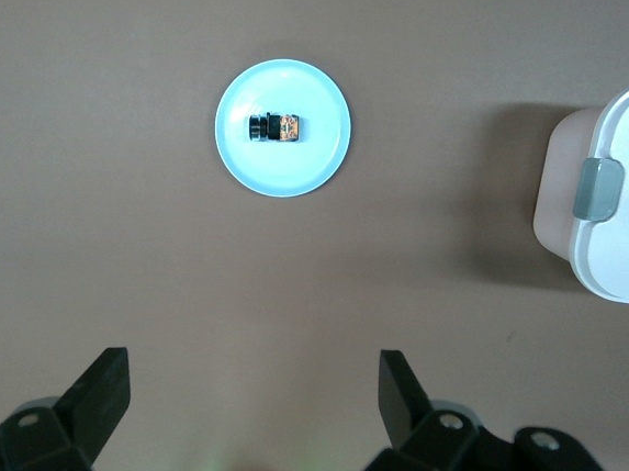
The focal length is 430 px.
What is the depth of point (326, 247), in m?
0.623
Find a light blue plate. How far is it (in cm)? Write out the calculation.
Pixel: (279, 86)
Opposite edges: (282, 59), (282, 197)
Apparent span = 197 - 59 = 138 px
Real span ~ 18.6 cm
Distance from the camera = focal length * real span / apparent span = 430 * 18.6 / 138 = 58.0 cm
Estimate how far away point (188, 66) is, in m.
0.593
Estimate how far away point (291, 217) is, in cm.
61.9
